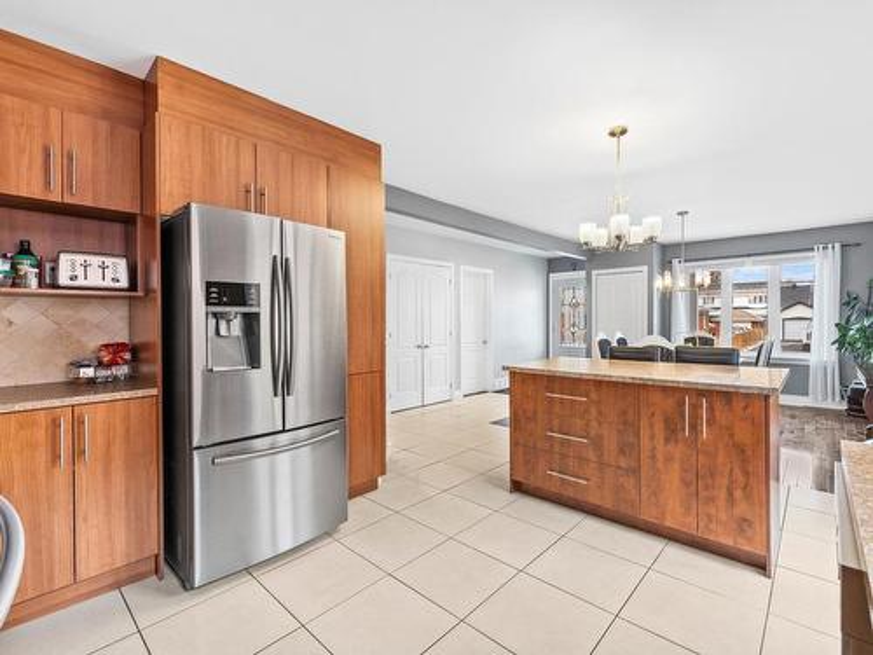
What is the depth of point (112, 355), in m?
2.400
